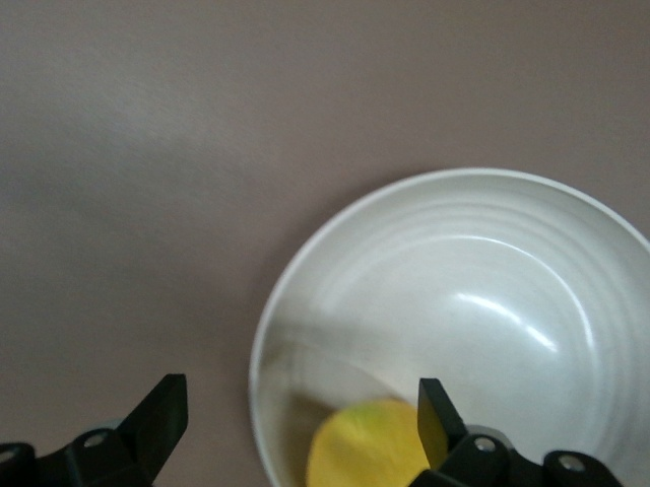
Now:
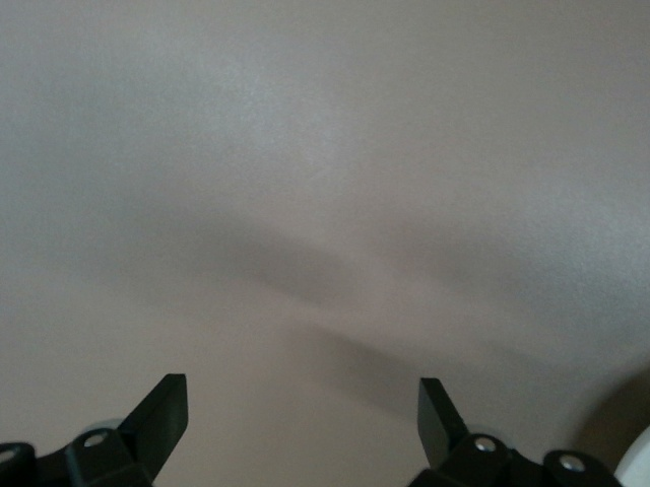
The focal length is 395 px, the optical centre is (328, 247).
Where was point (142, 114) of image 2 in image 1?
out of view
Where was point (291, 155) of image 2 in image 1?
out of view
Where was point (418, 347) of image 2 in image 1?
[71, 186]
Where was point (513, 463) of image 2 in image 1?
on the gripper
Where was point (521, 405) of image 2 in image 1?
[191, 259]
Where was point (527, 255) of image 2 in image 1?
[190, 71]
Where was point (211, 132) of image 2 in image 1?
out of view
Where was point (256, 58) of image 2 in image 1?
out of view
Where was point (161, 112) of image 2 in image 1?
out of view
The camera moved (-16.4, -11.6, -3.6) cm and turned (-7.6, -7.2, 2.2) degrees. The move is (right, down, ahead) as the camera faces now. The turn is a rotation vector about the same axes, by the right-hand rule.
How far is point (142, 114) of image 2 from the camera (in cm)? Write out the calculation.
Match in image 1: out of view, so can't triangulate
Estimated depth ≈ 24.6 cm
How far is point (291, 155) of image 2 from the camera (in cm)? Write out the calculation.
Match in image 1: out of view, so can't triangulate
Estimated depth ≈ 23.6 cm
